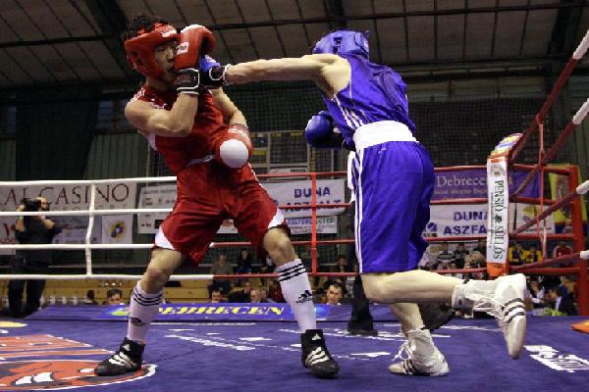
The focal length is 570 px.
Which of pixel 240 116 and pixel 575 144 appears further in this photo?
pixel 575 144

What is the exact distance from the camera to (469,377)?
1.88 metres

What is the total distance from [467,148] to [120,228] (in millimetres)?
6037

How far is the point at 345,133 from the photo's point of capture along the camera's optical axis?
199cm

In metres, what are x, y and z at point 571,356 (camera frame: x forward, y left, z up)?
(2.27, -1.10, -0.63)

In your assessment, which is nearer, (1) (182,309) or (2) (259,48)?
(1) (182,309)

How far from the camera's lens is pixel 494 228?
13.2 feet

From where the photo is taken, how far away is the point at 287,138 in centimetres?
1013

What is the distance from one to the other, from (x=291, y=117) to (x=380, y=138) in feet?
28.0

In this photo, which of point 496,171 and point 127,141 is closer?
point 496,171

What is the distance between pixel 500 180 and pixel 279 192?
5.41 metres

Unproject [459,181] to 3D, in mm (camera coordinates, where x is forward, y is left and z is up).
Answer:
(8820, -2544, 219)

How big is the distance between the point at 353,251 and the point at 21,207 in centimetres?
314

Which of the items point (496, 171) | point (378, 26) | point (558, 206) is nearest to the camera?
point (558, 206)

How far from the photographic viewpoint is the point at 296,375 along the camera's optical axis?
1.96m

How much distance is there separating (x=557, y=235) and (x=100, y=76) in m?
9.14

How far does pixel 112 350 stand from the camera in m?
2.71

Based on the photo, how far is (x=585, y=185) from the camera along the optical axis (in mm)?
2582

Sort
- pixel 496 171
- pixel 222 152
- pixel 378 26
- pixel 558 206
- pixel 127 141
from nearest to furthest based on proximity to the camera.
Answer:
pixel 222 152 → pixel 558 206 → pixel 496 171 → pixel 378 26 → pixel 127 141

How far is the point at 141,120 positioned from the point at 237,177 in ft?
1.37

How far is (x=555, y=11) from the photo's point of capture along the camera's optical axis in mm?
8844

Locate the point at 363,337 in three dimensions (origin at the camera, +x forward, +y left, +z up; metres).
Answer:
(3.18, -0.38, -0.79)

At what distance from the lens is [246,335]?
332cm
